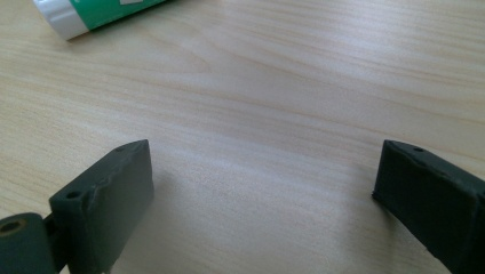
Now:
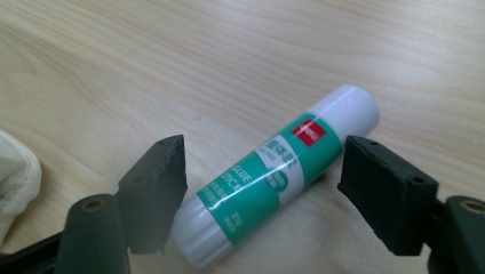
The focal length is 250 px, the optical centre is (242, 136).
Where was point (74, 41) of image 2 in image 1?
out of view
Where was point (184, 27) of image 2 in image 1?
out of view
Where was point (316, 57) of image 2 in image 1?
out of view
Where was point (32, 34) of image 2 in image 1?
out of view
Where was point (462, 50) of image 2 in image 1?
out of view
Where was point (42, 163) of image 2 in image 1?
out of view
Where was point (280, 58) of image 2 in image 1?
out of view
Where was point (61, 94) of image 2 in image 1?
out of view
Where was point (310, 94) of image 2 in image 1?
out of view
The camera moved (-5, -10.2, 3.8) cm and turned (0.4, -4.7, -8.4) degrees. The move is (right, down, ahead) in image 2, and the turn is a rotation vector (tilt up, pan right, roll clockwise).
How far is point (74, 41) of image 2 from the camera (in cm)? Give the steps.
In image 1: out of view, so can't triangulate
Estimated depth ≈ 16.2 cm
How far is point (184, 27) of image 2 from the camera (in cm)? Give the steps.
In image 1: out of view, so can't triangulate
Estimated depth ≈ 16.7 cm
